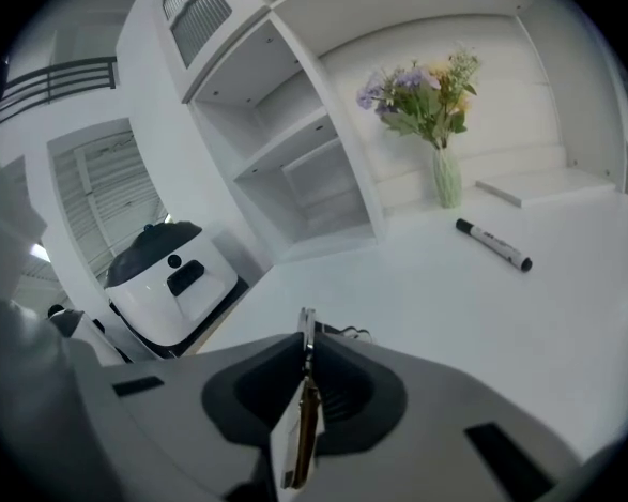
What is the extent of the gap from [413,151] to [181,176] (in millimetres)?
1175

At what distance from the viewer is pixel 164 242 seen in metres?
0.486

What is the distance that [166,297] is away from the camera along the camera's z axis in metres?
0.448

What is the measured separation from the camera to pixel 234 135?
0.361m

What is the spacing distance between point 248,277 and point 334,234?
2.576 feet

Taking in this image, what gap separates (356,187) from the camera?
48.2 cm

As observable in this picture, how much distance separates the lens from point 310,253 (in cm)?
38.0

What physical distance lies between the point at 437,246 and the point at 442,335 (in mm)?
153

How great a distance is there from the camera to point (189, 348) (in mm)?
375

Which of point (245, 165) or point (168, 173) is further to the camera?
point (168, 173)

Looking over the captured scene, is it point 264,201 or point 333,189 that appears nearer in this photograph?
point 264,201

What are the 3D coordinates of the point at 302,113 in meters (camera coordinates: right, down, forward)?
(-0.035, -0.426, 0.412)

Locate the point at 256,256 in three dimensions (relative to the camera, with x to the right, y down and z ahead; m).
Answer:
(-0.322, 0.030, 0.865)

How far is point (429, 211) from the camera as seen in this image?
325 millimetres

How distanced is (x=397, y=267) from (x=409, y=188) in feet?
1.035

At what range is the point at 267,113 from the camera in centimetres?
43.8

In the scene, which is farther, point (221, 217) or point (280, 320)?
point (221, 217)

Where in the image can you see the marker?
(494, 244)
